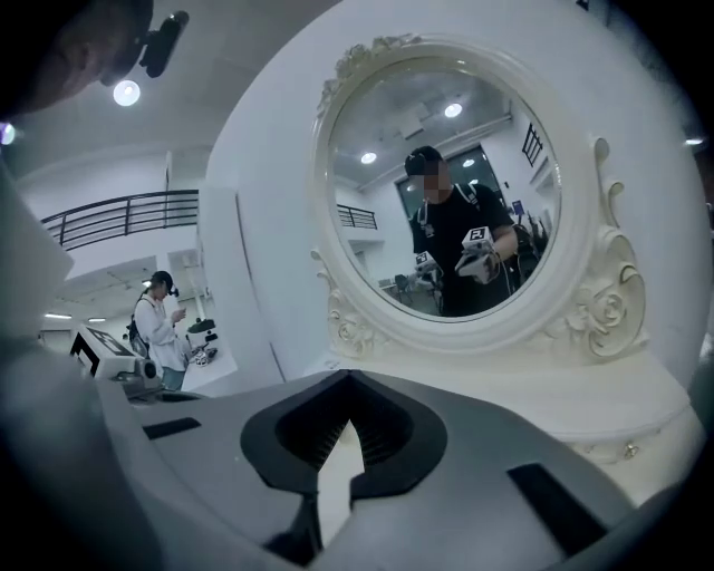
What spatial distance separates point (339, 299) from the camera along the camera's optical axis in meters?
0.416

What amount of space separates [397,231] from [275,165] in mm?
603

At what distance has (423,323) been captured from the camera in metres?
0.303

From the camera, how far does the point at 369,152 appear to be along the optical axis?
322mm

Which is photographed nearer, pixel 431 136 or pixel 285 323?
pixel 431 136

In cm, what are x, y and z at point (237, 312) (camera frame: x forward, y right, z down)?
(86.2, -68.6, 15.6)

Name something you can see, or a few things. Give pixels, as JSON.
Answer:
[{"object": "person", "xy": [169, 325]}]

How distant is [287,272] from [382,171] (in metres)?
0.494

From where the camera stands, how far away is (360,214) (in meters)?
0.376

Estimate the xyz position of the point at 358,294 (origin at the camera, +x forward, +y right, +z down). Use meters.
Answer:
(0.372, 0.009, 0.020)

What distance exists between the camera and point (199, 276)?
96.03 inches

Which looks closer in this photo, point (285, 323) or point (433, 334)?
point (433, 334)

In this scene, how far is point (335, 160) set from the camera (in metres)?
0.375

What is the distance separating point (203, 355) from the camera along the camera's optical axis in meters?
0.933

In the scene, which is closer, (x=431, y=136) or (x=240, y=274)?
(x=431, y=136)

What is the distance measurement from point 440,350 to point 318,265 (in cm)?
34.7

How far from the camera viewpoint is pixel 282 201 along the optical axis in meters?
0.556

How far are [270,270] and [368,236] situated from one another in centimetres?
56.2
